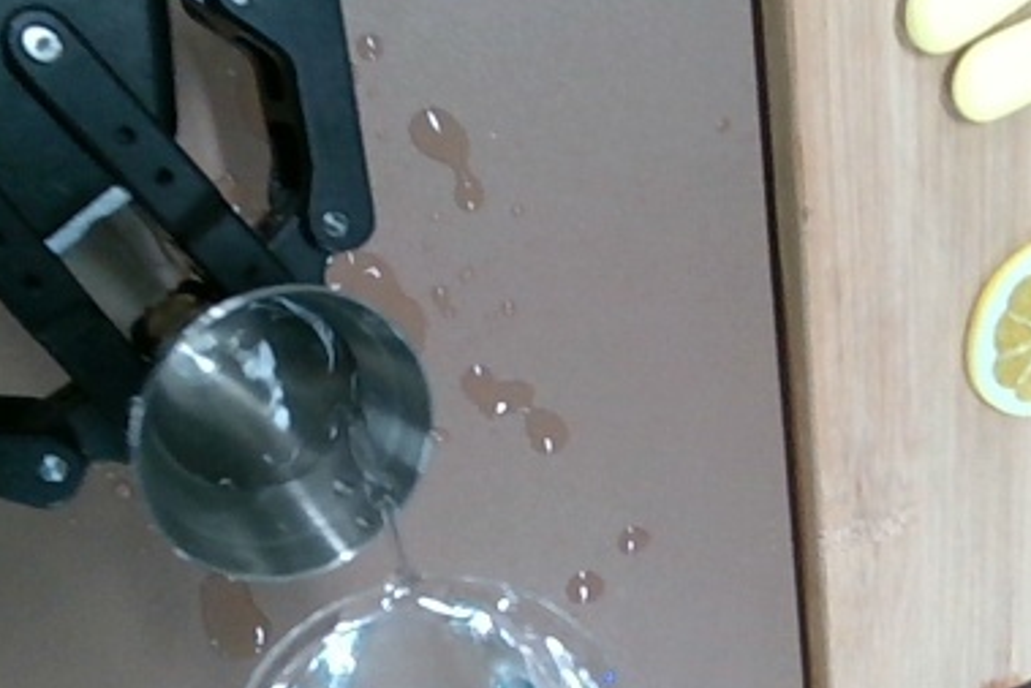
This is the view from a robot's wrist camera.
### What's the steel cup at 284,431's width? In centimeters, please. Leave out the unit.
4

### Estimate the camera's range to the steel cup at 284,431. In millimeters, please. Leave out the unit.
157

